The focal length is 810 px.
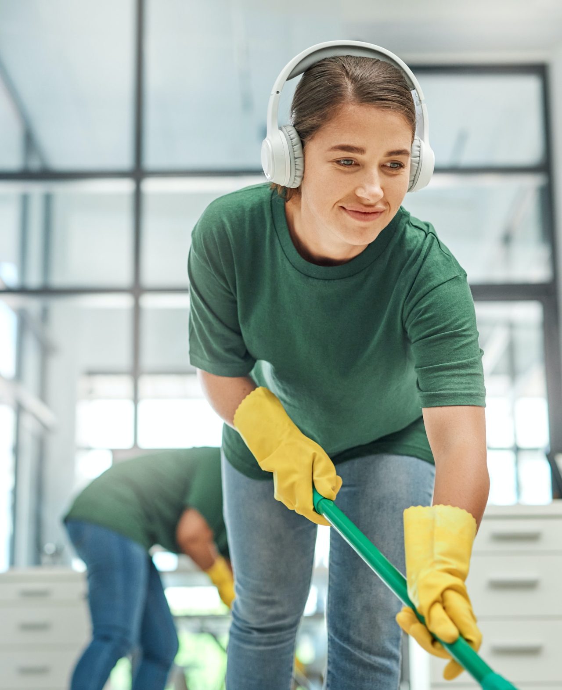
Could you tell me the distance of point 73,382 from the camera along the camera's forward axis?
4.95 meters

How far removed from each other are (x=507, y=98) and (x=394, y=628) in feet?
11.9

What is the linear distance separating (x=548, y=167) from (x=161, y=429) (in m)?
2.37

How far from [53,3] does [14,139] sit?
0.71 m

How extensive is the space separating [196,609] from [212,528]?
36.6 inches

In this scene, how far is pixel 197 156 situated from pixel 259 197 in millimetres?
3216

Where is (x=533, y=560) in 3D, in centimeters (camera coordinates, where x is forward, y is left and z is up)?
(243, -76, -65)

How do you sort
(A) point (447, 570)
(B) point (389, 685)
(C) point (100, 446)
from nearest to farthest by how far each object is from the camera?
(A) point (447, 570) → (B) point (389, 685) → (C) point (100, 446)

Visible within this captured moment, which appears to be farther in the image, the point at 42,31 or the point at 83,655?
the point at 42,31

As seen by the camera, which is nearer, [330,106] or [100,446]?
[330,106]

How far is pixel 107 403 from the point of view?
4750 mm

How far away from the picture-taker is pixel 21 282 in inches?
161

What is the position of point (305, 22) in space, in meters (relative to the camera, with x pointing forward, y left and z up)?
(3.90, -0.12, 1.55)

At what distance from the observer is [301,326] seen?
107 cm

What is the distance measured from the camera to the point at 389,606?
107 centimetres

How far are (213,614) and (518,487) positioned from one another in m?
1.54

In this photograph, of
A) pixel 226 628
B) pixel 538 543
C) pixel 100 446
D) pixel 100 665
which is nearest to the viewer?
pixel 100 665

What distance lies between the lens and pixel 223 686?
9.78 feet

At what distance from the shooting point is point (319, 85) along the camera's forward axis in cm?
97

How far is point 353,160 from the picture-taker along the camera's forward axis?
944 mm

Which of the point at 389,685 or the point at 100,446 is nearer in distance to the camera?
the point at 389,685

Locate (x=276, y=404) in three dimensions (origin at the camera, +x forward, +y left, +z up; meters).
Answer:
(1.15, 0.01, -0.08)

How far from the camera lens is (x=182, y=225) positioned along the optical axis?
4.14m
